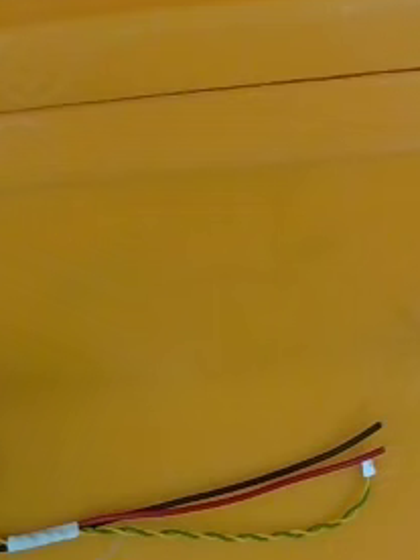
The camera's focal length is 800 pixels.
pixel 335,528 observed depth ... 26.4 cm.
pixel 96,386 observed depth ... 24.1 cm.
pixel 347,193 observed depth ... 21.7 cm.
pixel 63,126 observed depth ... 14.5 cm.
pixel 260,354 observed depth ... 23.7 cm.
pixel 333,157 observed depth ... 14.9 cm.
